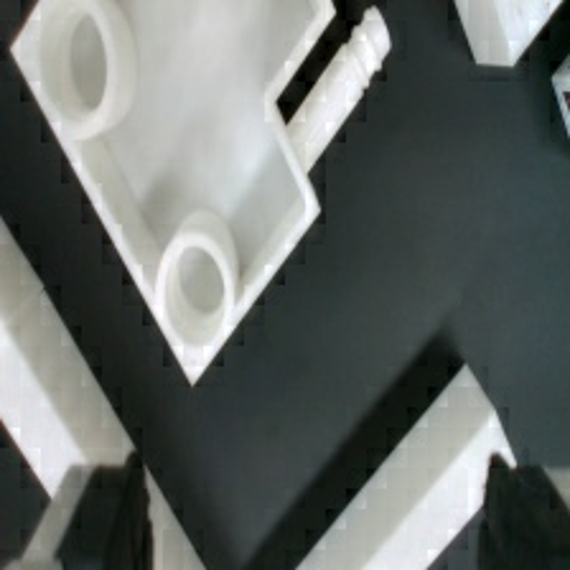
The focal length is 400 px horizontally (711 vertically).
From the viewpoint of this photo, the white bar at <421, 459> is 20.0 centimetres away.
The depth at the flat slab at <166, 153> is 18.7 centimetres.
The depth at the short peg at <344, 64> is 16.9 centimetres.
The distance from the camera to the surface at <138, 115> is 18.3 centimetres.
